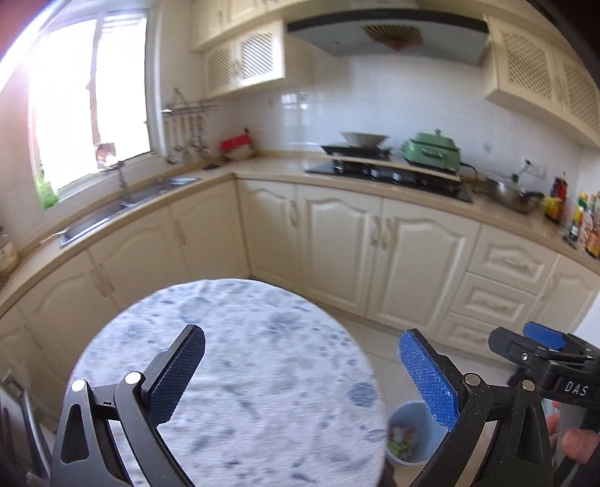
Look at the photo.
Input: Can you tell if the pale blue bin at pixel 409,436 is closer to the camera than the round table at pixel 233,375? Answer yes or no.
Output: no
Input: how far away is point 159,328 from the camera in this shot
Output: 0.371 m
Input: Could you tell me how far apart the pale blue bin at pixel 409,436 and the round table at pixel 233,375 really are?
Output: 0.789 m
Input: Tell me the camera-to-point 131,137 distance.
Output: 1.113 m
